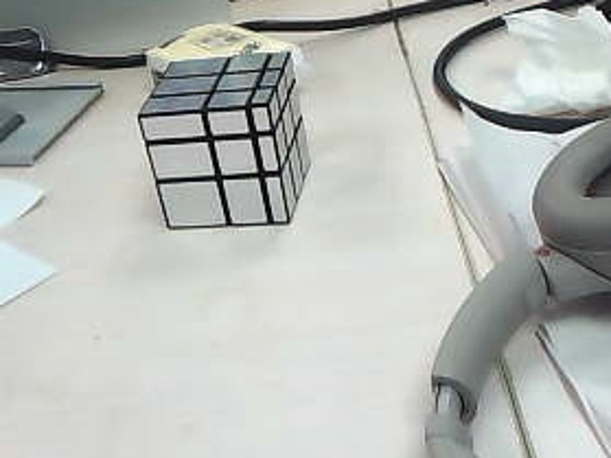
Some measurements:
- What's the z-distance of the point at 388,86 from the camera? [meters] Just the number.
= 0.539
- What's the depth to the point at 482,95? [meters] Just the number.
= 0.509
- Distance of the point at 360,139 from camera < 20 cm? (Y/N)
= N
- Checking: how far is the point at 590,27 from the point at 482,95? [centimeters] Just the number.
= 6.2
